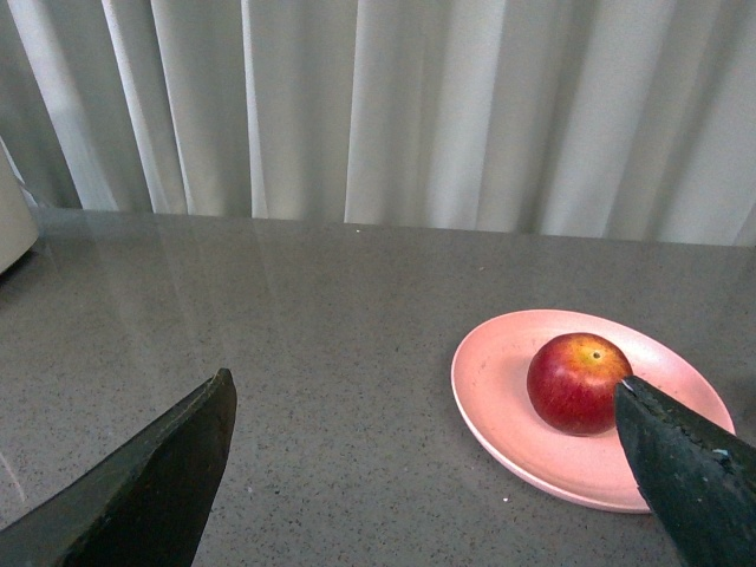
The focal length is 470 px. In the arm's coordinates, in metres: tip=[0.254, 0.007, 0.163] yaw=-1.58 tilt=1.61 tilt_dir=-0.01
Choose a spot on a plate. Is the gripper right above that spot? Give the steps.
Plate: pixel (573, 481)
Where the gripper would land: below the image
Error right in the image: about 0.145 m
Error up in the image: about 0.162 m
Image right, in the arm's axes = (cos(yaw), sin(yaw)) = (cos(-1.58), sin(-1.58)) = (-0.009, -1.000)
Image up, in the arm's axes = (-sin(yaw), cos(yaw)) = (1.000, -0.009)
Move = error right * image right + error up * image up = 0.145 * (-0.009, -1.000) + 0.162 * (1.000, -0.009) = (0.161, -0.146) m
New position = tip + move = (0.254, 0.007) + (0.161, -0.146) = (0.415, -0.139) m
Length of the move = sqrt(0.161^2 + (-0.146)^2) = 0.217 m
Lined up (within 0.02 m)? 0.217 >= 0.02, so no
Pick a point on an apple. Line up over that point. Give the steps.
Apple: pixel (575, 371)
Where the gripper would land: below the image
Error right in the image: about 0.146 m
Error up in the image: about 0.203 m
Image right, in the arm's axes = (cos(yaw), sin(yaw)) = (cos(-1.58), sin(-1.58)) = (-0.009, -1.000)
Image up, in the arm's axes = (-sin(yaw), cos(yaw)) = (1.000, -0.009)
Move = error right * image right + error up * image up = 0.146 * (-0.009, -1.000) + 0.203 * (1.000, -0.009) = (0.202, -0.148) m
New position = tip + move = (0.254, 0.007) + (0.202, -0.148) = (0.456, -0.141) m
Length of the move = sqrt(0.202^2 + (-0.148)^2) = 0.250 m
Lined up before moving (within 0.02 m)? 0.250 >= 0.02, so no
